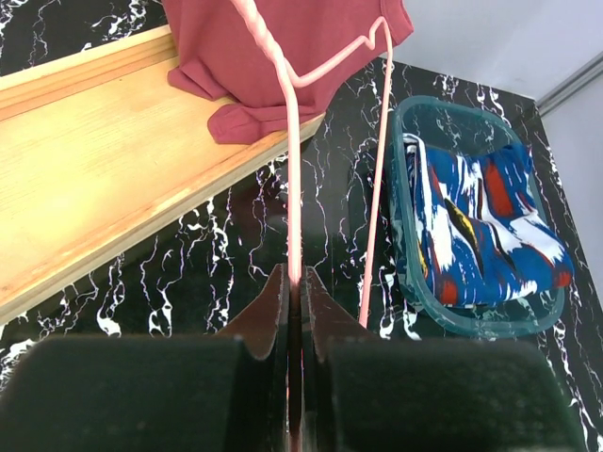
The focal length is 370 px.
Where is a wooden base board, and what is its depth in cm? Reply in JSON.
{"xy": [109, 153], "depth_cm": 47.3}
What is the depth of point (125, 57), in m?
0.498
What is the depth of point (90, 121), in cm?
48.0
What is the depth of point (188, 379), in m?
0.031
